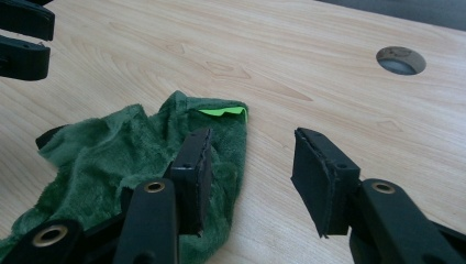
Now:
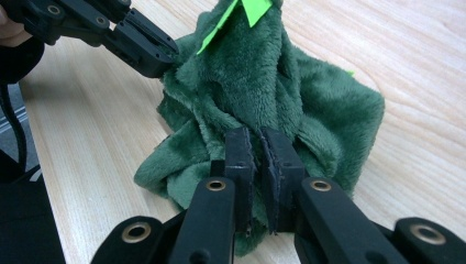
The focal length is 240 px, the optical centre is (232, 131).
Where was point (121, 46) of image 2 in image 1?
moved
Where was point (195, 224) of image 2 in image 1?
on the gripper
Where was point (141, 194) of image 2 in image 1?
out of view
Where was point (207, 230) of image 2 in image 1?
on the gripper
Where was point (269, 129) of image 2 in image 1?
moved
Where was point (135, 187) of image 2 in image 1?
out of view
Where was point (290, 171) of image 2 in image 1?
on the gripper
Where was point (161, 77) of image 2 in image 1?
moved
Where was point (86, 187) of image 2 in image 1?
out of view
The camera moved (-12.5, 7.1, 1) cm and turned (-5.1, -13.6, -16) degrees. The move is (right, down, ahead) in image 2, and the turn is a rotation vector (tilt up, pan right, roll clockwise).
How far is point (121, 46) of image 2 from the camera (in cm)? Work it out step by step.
Same point in image 1: it moved, so can't triangulate
Depth ≈ 15.0 cm
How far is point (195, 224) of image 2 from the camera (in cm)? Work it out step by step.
Same point in image 1: it moves with the camera, so can't triangulate
Depth ≈ 5.3 cm
